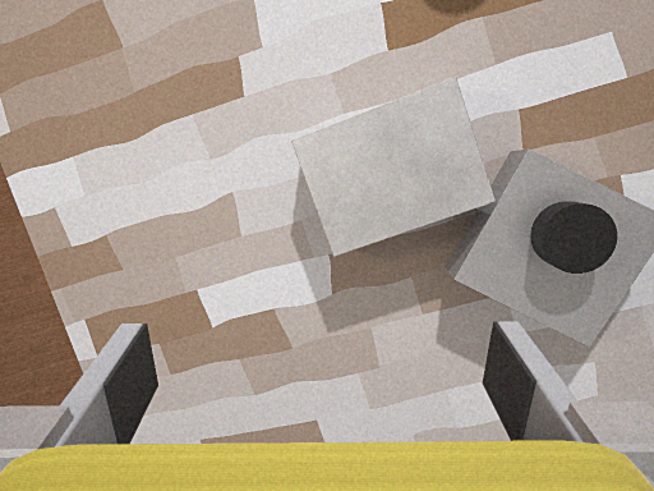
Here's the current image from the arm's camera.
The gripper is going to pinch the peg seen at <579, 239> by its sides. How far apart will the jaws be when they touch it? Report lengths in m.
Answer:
0.054 meters
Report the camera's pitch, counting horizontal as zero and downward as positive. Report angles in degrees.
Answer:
78°
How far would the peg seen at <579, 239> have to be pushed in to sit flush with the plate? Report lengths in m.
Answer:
0.026 meters
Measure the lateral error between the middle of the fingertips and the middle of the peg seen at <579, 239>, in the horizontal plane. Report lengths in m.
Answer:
0.169 meters
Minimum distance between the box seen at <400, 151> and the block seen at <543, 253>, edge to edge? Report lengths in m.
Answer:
0.004 meters
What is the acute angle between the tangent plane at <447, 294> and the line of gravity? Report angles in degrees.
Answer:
90°
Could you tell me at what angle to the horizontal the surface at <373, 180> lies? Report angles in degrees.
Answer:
0°
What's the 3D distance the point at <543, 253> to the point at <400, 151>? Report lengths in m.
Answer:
0.136 meters
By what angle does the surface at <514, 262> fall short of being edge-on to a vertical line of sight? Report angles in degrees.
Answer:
90°
